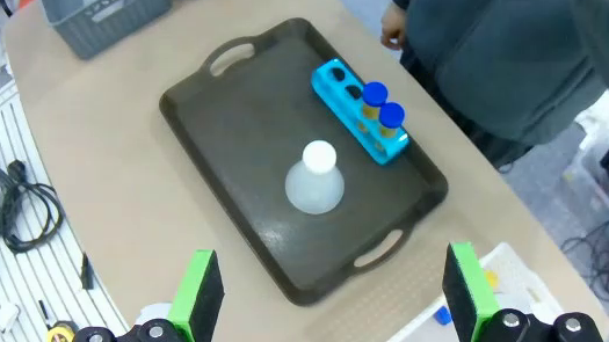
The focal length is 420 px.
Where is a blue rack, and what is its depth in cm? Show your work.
Location: (334, 82)
Edges: (319, 67), (397, 154)
Size in pixels = sqrt((397 - 319)**2 + (154 - 67)**2) = 117 px
Physical size ~ 17.4 cm
Depth = focal length * physical size / size in pixels = 420 * 17.4 / 117 = 62.5 cm
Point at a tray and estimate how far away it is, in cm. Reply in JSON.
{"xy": [245, 122], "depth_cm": 64.4}
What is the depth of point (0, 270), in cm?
63.7
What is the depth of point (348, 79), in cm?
62.1
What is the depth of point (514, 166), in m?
1.632
